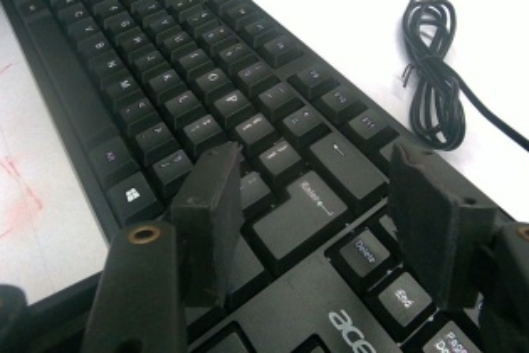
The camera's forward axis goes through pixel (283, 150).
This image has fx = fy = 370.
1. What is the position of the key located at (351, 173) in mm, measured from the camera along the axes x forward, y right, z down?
145, 27, 9
